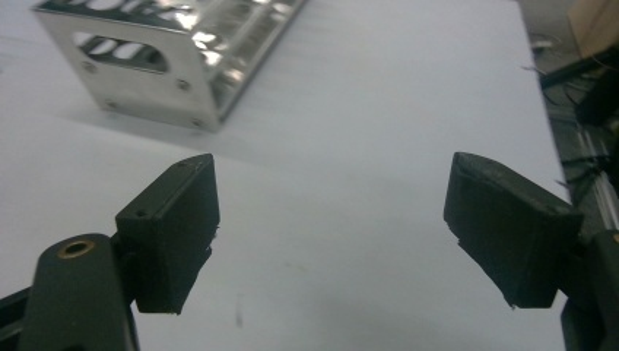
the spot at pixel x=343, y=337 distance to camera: 0.140 meters
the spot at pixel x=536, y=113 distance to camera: 0.226 meters
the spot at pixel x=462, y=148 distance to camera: 0.208 meters
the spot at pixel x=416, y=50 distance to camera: 0.279 meters
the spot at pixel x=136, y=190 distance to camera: 0.190 meters
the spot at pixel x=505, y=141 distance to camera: 0.210 meters
